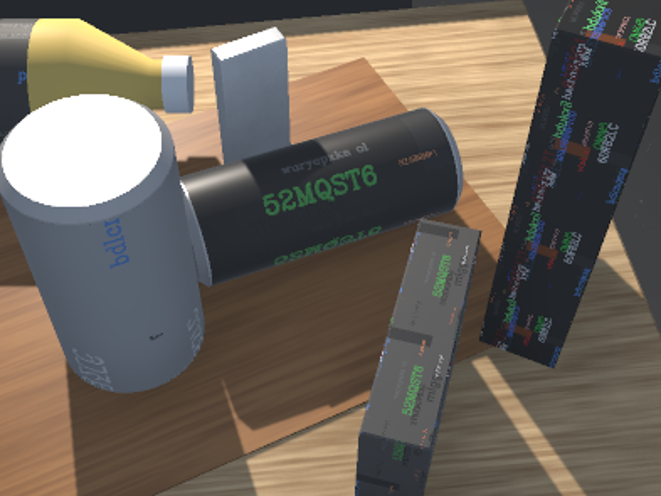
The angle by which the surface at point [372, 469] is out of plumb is 0°.
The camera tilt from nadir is 40°.
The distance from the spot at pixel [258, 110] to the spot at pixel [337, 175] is 60 mm.
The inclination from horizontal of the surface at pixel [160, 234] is 90°.
